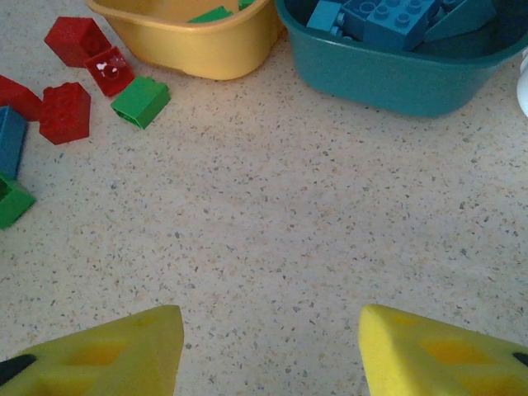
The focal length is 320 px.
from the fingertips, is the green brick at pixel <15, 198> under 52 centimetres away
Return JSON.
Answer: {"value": true}
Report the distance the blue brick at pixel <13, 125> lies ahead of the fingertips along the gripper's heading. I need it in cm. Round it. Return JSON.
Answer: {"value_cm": 21}
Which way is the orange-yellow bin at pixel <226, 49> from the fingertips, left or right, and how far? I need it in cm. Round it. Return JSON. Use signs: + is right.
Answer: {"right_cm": -3}
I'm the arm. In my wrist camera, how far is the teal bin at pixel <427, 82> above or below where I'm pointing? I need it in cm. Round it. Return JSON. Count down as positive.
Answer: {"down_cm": -5}
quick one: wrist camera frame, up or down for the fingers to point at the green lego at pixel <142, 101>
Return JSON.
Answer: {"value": "up"}
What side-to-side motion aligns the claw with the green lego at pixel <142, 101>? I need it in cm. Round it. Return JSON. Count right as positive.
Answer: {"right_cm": -10}
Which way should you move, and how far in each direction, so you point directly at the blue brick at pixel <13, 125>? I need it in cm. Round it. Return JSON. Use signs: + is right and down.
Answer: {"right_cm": -22, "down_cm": -1}
